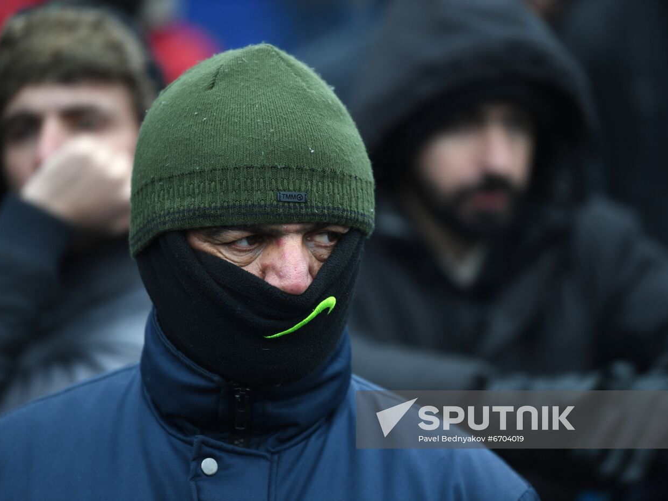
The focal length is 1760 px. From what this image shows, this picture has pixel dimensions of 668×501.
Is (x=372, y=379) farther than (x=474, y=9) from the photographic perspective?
No

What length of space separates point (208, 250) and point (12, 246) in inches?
81.0

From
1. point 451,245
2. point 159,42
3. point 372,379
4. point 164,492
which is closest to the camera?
point 164,492

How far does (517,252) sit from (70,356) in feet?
8.49

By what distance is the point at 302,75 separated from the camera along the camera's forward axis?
3994 millimetres

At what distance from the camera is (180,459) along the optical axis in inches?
149

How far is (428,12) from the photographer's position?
7.97 m

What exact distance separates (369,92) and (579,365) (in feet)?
5.50

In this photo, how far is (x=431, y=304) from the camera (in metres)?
7.32

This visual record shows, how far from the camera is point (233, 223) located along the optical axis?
144 inches

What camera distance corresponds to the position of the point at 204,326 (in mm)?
3775

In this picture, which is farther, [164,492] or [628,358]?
[628,358]

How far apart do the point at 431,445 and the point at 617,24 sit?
5838 mm

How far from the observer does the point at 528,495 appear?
152 inches

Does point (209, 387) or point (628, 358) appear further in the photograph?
point (628, 358)

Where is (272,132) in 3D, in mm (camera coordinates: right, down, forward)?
(-129, -247, 3701)

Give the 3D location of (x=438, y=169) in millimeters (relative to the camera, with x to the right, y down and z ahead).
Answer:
(447, -347, 7552)

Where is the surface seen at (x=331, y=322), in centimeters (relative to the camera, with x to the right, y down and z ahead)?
(-1, 16, 385)

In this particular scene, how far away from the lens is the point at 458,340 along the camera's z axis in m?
7.19

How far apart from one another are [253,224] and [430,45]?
4115 mm

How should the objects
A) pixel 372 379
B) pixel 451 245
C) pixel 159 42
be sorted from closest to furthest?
1. pixel 372 379
2. pixel 451 245
3. pixel 159 42

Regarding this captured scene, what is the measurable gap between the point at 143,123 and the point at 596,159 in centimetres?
540

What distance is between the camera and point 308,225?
3801 millimetres
